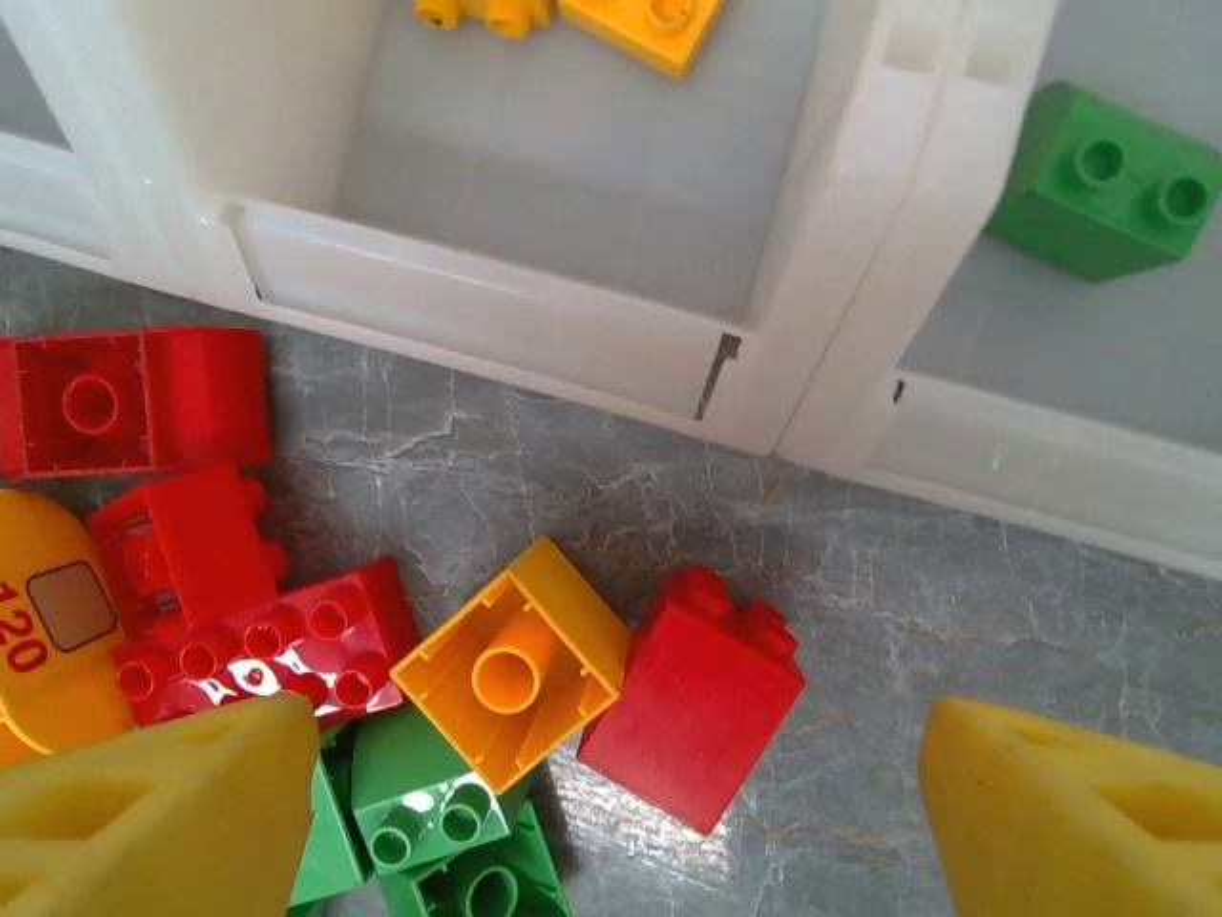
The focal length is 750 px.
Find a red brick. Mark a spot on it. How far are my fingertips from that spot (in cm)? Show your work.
Where the fingertips would meet: at (621, 733), depth ≈ 9.3 cm
Red brick: at (692, 698), depth ≈ 14.7 cm
Forward = object depth − fingertip depth = 14.7 − 9.3 = 5.4 cm
Right of the fingertips ≈ 1.4 cm
Down from the fingertips ≈ 1.3 cm
Distance = √(forward² + right² + down²) = √(5.4² + 1.4² + 1.3²) = 5.7 cm
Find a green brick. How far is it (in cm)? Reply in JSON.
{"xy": [1108, 176], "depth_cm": 13.5}
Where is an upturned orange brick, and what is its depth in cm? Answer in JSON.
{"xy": [512, 660], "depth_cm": 14.9}
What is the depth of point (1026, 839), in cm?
7.2
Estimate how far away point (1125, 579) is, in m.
0.17
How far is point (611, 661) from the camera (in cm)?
14.8
